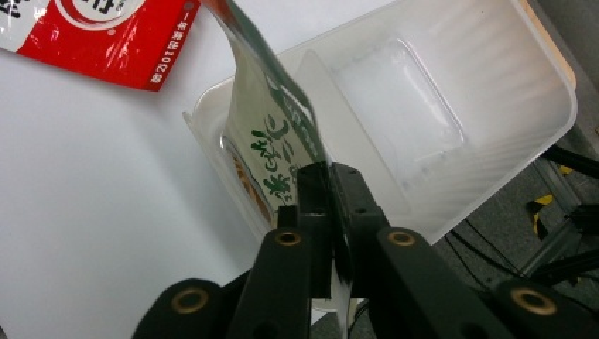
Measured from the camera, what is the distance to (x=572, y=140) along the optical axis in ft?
3.78

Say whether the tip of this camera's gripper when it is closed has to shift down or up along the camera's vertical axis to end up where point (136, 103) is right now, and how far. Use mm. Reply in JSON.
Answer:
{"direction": "up", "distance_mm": 57}

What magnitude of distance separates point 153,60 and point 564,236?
136.5 centimetres

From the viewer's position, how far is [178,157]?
22.6cm

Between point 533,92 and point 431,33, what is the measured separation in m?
0.09

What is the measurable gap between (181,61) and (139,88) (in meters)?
0.04

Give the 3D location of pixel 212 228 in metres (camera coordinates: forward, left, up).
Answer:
(0.223, 0.062, -0.042)

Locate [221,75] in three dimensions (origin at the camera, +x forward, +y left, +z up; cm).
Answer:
(24.5, 6.2, 7.6)

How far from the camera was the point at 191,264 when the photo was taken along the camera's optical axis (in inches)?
8.47

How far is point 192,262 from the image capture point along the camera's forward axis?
21.6 cm

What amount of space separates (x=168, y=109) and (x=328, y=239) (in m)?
0.19

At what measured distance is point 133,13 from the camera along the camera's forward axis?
0.756 ft

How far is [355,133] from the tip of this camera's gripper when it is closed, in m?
0.13

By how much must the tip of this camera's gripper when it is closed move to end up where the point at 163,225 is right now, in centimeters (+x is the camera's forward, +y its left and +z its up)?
(10.3, 10.4, -3.1)

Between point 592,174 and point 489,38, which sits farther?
point 592,174

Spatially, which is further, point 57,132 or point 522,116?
point 522,116

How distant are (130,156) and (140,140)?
0.01 meters

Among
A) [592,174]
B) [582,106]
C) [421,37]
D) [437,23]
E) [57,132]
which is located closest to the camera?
[57,132]

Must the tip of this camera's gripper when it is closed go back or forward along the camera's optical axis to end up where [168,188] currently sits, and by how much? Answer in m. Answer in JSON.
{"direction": "forward", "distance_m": 0.108}

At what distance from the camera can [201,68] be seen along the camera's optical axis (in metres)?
0.24

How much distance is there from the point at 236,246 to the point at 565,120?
0.805ft

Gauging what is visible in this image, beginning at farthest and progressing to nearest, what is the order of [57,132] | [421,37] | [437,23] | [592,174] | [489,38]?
[592,174] > [421,37] > [437,23] > [489,38] > [57,132]

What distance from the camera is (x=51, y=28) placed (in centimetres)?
21.7

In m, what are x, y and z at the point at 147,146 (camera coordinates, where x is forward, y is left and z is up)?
(0.222, 0.109, 0.017)

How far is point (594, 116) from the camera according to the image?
1.20 meters

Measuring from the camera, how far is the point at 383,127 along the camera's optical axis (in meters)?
0.27

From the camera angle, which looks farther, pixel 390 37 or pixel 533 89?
pixel 390 37
